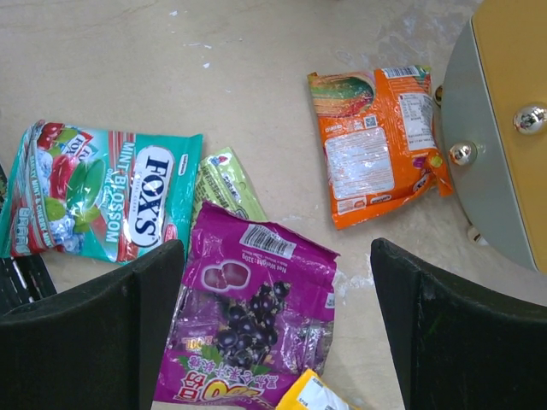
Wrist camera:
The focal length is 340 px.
### Say how far the tool tip is from the small light-green packet at (223, 184).
Roughly 19.5 cm

